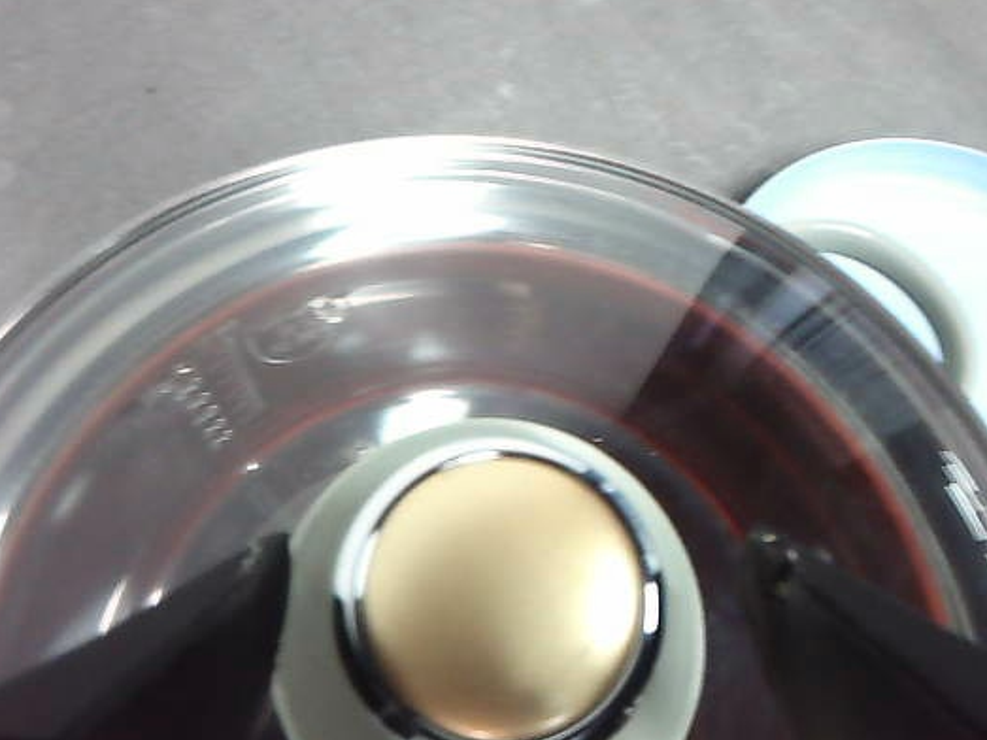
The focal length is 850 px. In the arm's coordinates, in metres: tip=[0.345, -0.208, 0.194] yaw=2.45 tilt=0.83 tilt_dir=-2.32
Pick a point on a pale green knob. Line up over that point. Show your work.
Pale green knob: at (501, 612)
Where the gripper would land: (517, 557)
Offset right in the image ≈ -0.003 m
Offset up in the image ≈ -0.012 m
Image right, in the arm's axes = (cos(yaw), sin(yaw)) = (cos(2.45), sin(2.45)) = (-0.770, 0.638)
Image up, in the arm's axes = (-sin(yaw), cos(yaw)) = (-0.638, -0.770)
Move = offset right × image right + offset up × image up = -0.003 × (-0.770, 0.638) + (-0.012) × (-0.638, -0.770) = (0.010, 0.007) m
Goal = tip + move = (0.345, -0.208) + (0.010, 0.007) = (0.355, -0.201) m
Length of the move = √(0.010² + 0.007²) = 0.012 m
Lined up to begin with (within 0.02 m)? 0.012 < 0.02, so yes
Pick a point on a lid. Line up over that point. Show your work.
Lid: at (467, 291)
Where the gripper would land: (517, 557)
Offset right in the image ≈ -0.010 m
Offset up in the image ≈ 0.086 m
Image right, in the arm's axes = (cos(yaw), sin(yaw)) = (cos(2.45), sin(2.45)) = (-0.770, 0.638)
Image up, in the arm's axes = (-sin(yaw), cos(yaw)) = (-0.638, -0.770)
Move = offset right × image right + offset up × image up = -0.010 × (-0.770, 0.638) + 0.086 × (-0.638, -0.770) = (-0.047, -0.073) m
Goal = tip + move = (0.345, -0.208) + (-0.047, -0.073) = (0.298, -0.281) m
Length of the move = √((-0.047)² + (-0.073)²) = 0.087 m
Lined up to begin with (within 0.02 m)? 0.087 ≥ 0.02, so no
